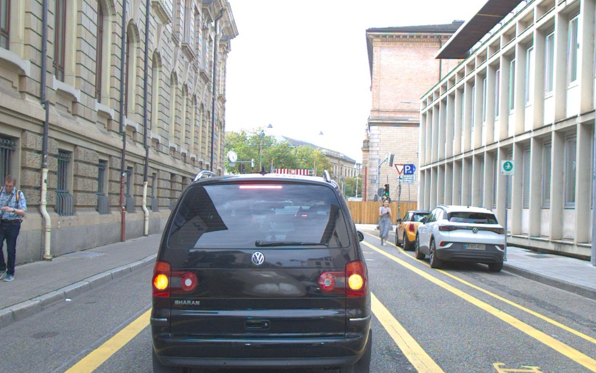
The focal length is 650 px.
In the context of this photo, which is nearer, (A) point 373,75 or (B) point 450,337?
(B) point 450,337

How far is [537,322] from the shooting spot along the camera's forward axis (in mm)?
8995

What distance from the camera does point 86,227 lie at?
18025mm

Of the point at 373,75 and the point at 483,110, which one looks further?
the point at 373,75

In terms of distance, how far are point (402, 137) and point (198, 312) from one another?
61.0 metres

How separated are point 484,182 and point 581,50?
1035cm

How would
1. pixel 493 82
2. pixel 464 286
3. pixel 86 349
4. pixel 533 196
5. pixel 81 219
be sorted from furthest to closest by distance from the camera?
pixel 493 82 → pixel 533 196 → pixel 81 219 → pixel 464 286 → pixel 86 349

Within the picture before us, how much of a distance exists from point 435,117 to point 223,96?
56.2 ft

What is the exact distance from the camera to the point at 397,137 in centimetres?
6447

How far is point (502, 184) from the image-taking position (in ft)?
89.4

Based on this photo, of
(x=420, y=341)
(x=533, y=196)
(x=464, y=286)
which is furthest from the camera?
(x=533, y=196)

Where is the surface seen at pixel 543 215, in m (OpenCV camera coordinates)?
(8.77, 0.99, 23.16)

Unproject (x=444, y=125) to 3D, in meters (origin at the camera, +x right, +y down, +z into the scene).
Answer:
(8.79, -3.49, 39.04)

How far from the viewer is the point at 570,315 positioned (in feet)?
32.0

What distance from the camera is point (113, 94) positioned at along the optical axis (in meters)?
21.3

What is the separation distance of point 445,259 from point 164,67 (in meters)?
17.5

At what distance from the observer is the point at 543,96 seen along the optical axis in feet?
76.8

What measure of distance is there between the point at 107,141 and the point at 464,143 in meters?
19.4

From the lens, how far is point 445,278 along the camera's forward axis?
47.3ft

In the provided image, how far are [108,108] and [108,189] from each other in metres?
2.52

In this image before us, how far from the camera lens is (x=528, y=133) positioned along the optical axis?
23.9 m

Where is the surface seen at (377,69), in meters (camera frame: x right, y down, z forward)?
(7.87, -11.09, 64.92)

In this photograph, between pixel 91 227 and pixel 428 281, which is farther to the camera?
pixel 91 227
